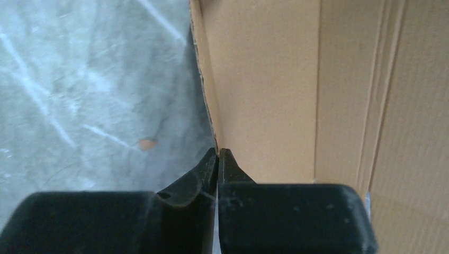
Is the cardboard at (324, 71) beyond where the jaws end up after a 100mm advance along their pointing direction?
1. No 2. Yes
1
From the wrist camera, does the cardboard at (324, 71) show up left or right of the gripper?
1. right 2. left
1
